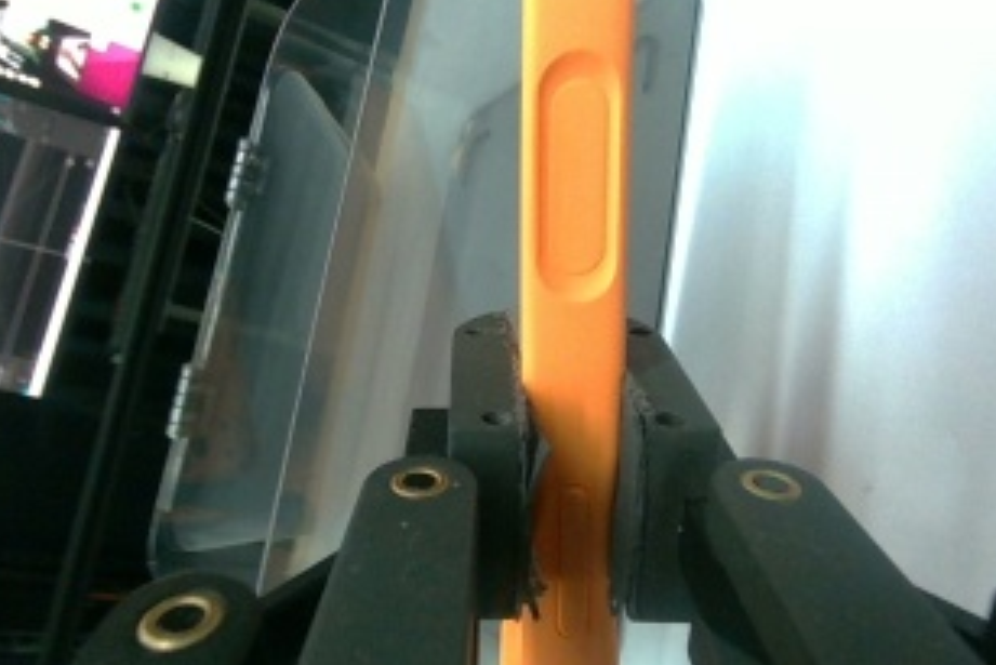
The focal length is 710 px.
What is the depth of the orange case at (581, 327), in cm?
8.9
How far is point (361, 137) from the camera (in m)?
0.338
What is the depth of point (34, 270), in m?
1.296
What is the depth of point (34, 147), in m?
1.333
